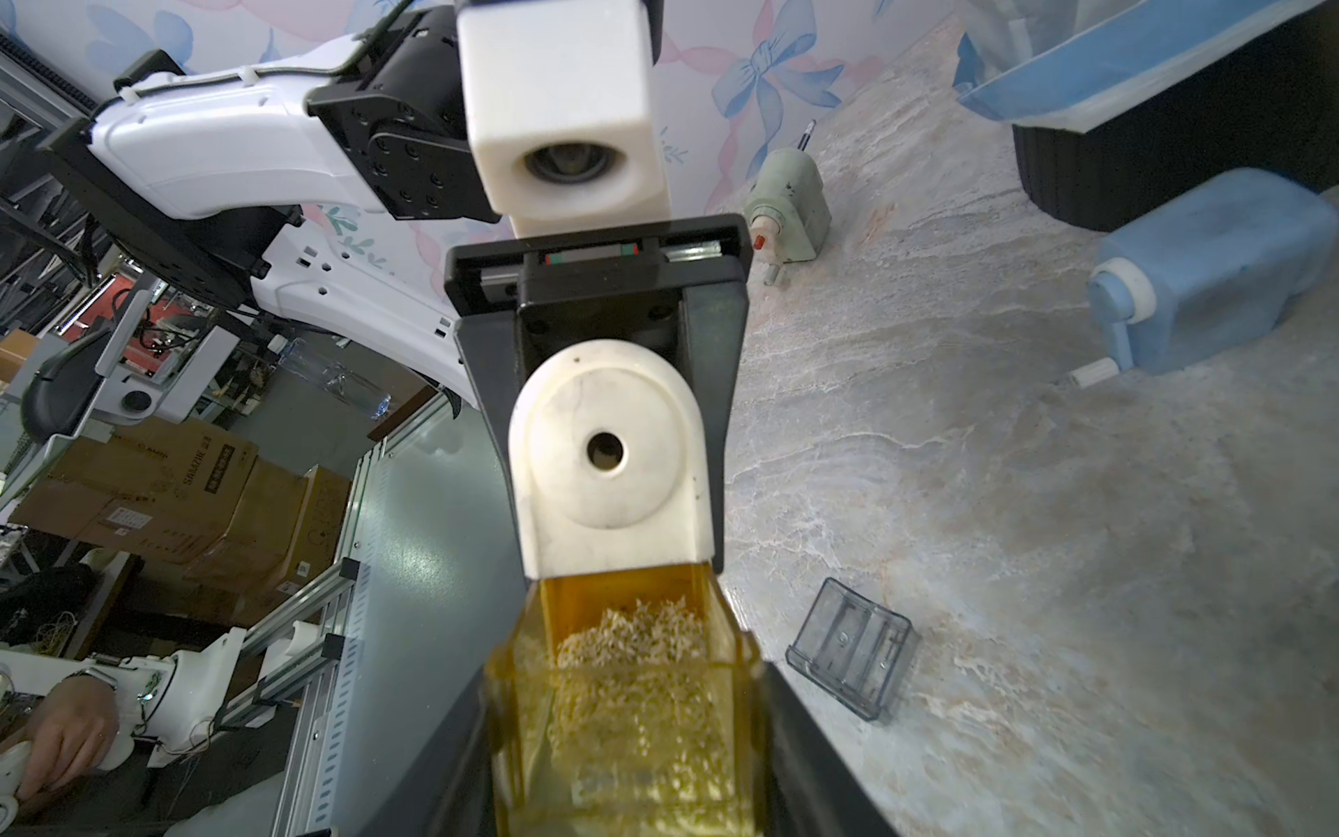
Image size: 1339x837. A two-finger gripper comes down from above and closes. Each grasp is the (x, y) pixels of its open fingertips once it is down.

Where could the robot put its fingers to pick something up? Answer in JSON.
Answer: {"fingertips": [[799, 694], [817, 627]]}

